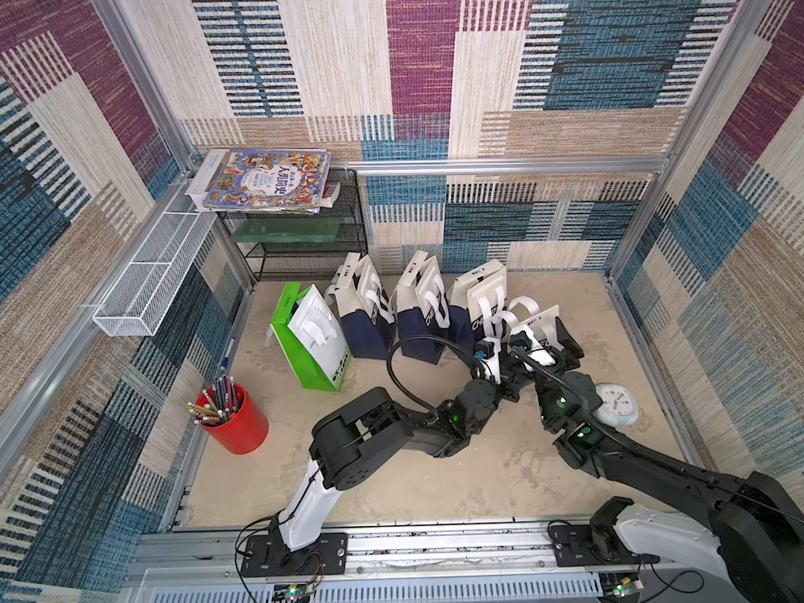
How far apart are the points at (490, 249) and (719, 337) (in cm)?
62.5
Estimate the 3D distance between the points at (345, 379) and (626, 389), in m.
0.707
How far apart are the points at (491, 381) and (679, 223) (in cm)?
67.5
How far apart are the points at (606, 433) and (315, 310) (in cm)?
60.6
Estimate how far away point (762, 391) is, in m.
0.742
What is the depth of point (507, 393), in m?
0.791
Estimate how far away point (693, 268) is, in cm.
92.0
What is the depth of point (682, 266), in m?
0.956
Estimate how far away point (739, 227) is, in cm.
77.9
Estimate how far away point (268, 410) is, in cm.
96.4
